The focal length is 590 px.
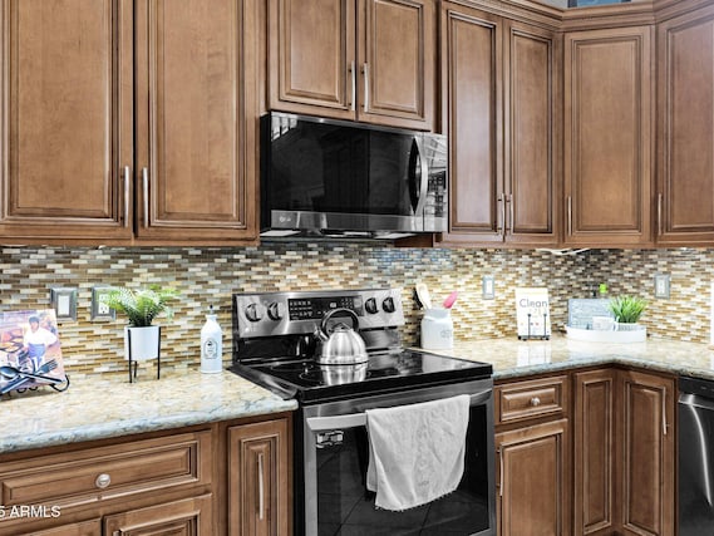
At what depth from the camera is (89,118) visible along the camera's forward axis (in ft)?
5.82

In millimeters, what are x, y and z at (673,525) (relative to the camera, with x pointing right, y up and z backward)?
(1216, -989, -2220)

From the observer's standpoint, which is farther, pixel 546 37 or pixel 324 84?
pixel 546 37

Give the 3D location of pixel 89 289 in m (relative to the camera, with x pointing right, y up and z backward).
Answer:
(-0.93, -0.07, -2.06)

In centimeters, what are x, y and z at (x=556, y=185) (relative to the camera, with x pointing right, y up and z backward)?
(93, 39, -272)

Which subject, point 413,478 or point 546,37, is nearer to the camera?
point 413,478

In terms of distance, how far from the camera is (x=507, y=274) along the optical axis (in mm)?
3003

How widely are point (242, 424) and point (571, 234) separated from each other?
1.79 m

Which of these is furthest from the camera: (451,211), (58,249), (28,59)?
(451,211)

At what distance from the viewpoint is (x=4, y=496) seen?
1.39 meters

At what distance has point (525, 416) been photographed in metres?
2.25

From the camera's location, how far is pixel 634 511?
2.37m

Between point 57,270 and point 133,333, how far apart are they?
1.20 ft

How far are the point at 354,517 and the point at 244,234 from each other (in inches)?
38.9

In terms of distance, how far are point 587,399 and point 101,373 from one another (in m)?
1.89

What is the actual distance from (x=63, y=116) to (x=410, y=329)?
1.65 m

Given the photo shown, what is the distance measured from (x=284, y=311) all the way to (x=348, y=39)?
107 cm

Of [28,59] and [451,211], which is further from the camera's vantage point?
[451,211]

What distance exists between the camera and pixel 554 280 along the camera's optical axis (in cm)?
316

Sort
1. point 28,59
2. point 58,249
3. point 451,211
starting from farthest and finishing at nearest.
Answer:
point 451,211 → point 58,249 → point 28,59

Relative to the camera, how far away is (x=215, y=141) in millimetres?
1961

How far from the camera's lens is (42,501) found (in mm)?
1429

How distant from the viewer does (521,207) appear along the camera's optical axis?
2621 millimetres
